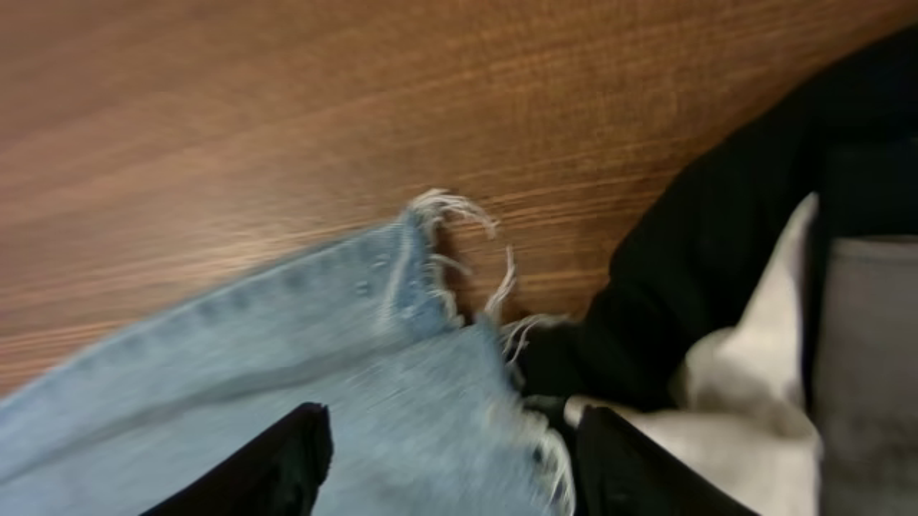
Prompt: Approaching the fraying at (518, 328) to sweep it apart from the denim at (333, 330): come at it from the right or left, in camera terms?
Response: left

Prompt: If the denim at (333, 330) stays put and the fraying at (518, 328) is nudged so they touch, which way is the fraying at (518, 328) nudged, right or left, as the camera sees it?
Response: left

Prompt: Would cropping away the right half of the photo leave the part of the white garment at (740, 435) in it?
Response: no

